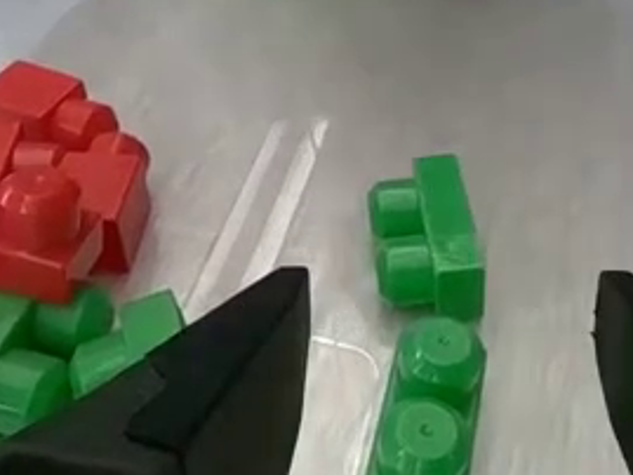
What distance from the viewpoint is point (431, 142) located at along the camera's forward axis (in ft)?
1.249

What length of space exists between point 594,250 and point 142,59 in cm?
26.0

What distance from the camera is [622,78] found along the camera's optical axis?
0.422 metres

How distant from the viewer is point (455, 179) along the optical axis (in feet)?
1.028

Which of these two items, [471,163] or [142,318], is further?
[471,163]

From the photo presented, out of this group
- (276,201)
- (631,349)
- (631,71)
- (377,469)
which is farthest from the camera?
(631,71)

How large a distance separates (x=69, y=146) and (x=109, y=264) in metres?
0.062

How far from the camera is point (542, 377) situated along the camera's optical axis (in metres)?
0.288

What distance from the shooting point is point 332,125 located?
0.388m

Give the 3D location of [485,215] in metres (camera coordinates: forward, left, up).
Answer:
(0.347, -0.078, 0.011)

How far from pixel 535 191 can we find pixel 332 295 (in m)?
0.115

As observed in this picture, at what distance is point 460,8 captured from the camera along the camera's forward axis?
0.469m

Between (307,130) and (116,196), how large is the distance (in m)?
0.117

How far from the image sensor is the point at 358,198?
35.3 cm

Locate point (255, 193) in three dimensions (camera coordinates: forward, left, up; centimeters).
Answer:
(35.4, 2.8, 2.1)

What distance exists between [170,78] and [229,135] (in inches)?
2.34

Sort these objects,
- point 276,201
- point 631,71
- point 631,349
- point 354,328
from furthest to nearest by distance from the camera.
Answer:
point 631,71 → point 276,201 → point 354,328 → point 631,349

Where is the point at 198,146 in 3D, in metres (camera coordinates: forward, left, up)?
(0.377, 0.057, 0.045)

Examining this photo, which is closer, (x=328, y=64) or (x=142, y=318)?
(x=142, y=318)

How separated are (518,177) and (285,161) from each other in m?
0.113

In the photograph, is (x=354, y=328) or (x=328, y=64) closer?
(x=354, y=328)

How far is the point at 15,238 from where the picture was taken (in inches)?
10.43

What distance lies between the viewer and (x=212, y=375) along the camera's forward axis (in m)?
0.074
